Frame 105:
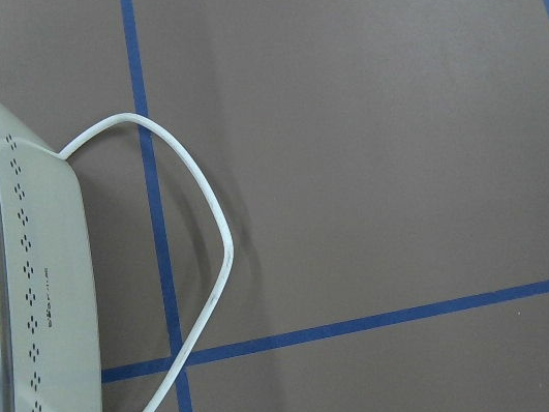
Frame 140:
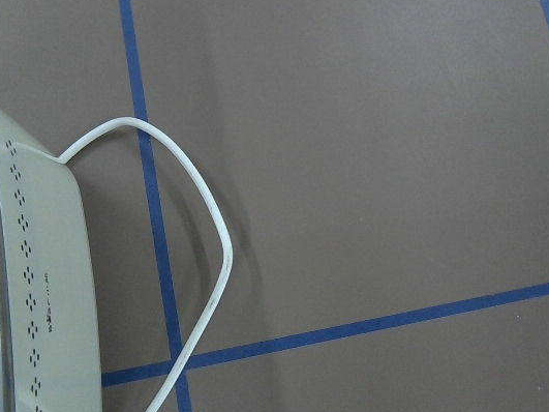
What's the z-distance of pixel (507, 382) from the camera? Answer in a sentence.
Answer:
The distance from the camera to pixel (507, 382) is 40.5 cm.
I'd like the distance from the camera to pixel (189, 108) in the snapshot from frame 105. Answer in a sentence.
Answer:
Looking through the camera, pixel (189, 108) in the snapshot from frame 105 is about 42.3 cm away.
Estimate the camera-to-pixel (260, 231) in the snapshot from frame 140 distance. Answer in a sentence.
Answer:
The z-distance from the camera to pixel (260, 231) in the snapshot from frame 140 is 41.1 cm.
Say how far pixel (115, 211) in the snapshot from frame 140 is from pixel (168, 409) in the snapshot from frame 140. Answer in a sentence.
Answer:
From pixel (115, 211) in the snapshot from frame 140 to pixel (168, 409) in the snapshot from frame 140 it is 16.6 cm.
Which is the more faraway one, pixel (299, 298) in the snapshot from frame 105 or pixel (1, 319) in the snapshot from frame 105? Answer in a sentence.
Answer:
Between pixel (1, 319) in the snapshot from frame 105 and pixel (299, 298) in the snapshot from frame 105, the one that lies farther from the camera is pixel (299, 298) in the snapshot from frame 105.
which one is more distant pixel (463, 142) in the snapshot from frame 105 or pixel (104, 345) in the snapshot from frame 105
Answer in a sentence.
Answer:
Between pixel (463, 142) in the snapshot from frame 105 and pixel (104, 345) in the snapshot from frame 105, the greater distance from the camera belongs to pixel (463, 142) in the snapshot from frame 105.
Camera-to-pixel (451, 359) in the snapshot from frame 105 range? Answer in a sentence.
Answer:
Pixel (451, 359) in the snapshot from frame 105 appears at a camera distance of 40.4 cm.
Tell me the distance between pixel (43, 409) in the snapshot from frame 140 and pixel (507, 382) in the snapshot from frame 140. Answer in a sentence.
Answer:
Pixel (43, 409) in the snapshot from frame 140 and pixel (507, 382) in the snapshot from frame 140 are 35.8 cm apart.
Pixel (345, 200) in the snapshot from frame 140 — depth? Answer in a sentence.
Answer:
Pixel (345, 200) in the snapshot from frame 140 lies at roughly 42.2 cm from the camera.
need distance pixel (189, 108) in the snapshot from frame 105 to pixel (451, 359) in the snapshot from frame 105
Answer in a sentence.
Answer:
distance from pixel (189, 108) in the snapshot from frame 105 to pixel (451, 359) in the snapshot from frame 105 is roughly 31.1 cm
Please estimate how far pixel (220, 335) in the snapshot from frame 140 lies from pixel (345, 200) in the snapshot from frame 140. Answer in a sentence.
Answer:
The segment joining pixel (220, 335) in the snapshot from frame 140 and pixel (345, 200) in the snapshot from frame 140 has a length of 15.7 cm.
